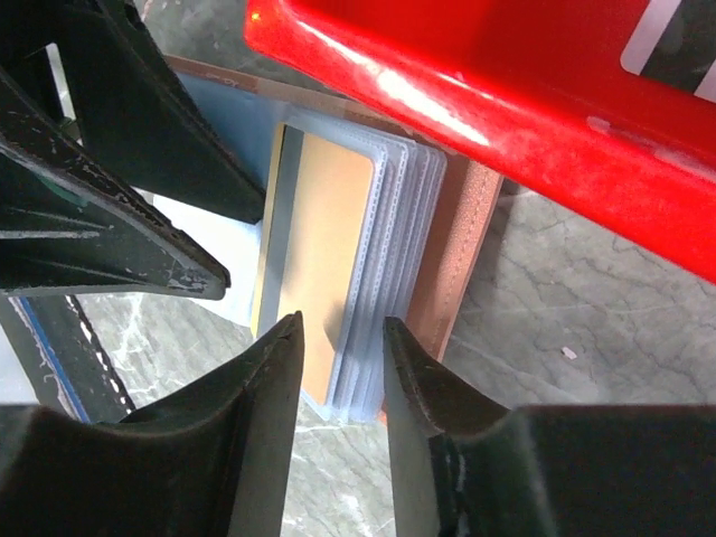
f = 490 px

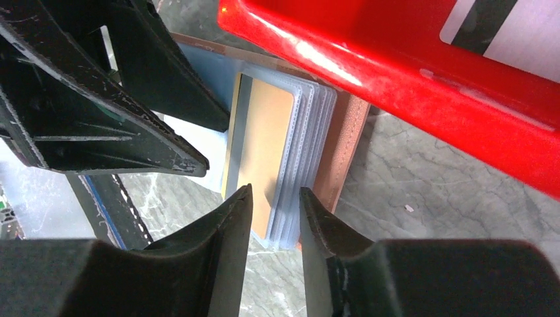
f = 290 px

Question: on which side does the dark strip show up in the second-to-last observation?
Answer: right

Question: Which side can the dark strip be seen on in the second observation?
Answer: right

